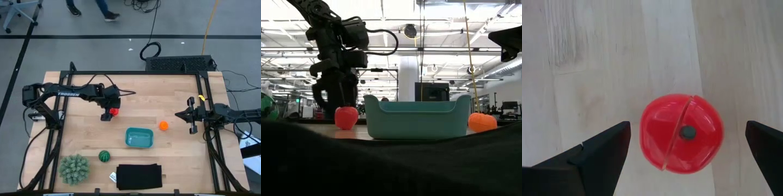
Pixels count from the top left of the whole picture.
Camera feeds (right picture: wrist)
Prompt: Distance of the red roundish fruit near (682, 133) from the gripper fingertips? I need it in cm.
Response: 0.6 cm

